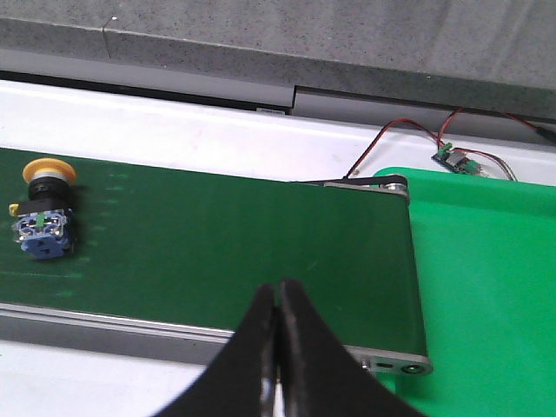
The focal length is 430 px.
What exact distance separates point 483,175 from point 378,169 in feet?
0.41

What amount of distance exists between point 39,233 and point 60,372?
0.370 feet

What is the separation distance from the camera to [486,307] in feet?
1.29

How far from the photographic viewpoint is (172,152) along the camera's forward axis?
1.651 feet

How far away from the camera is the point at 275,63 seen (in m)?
0.49

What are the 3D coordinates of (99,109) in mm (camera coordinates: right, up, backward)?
(-221, 111, -542)

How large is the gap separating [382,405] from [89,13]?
22.23 inches

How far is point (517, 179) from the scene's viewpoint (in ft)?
1.68

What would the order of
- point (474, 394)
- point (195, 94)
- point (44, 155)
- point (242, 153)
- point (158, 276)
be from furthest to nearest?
point (195, 94) > point (242, 153) > point (44, 155) > point (474, 394) > point (158, 276)

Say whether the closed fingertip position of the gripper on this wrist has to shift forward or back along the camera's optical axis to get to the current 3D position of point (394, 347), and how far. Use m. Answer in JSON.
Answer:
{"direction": "forward", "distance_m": 0.181}

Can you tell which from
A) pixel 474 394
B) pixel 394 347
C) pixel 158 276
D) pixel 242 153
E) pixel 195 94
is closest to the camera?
pixel 394 347

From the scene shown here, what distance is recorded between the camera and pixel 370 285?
328 mm

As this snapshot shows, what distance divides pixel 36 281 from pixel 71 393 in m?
0.09

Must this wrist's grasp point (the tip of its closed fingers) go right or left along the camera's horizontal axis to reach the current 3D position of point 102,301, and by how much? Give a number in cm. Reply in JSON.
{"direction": "left", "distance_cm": 12.5}

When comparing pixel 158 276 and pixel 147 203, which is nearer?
pixel 158 276

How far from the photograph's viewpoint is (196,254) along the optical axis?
1.097ft

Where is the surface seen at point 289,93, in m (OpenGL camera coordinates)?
(0.019, 0.134, -0.548)

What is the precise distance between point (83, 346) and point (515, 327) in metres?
0.37

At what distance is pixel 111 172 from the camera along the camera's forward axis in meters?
0.38

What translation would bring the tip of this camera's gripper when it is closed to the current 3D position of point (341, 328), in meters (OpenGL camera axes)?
(0.044, -0.060, -0.187)

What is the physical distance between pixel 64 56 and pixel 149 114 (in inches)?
4.64

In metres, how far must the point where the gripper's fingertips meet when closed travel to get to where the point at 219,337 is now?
0.20

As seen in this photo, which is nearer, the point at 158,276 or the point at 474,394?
the point at 158,276

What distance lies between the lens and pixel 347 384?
0.220 feet

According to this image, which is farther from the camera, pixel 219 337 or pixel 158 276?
pixel 158 276

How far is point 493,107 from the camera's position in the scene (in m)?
0.51

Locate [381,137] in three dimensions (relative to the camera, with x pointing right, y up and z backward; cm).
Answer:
(13.6, 7.8, -54.8)
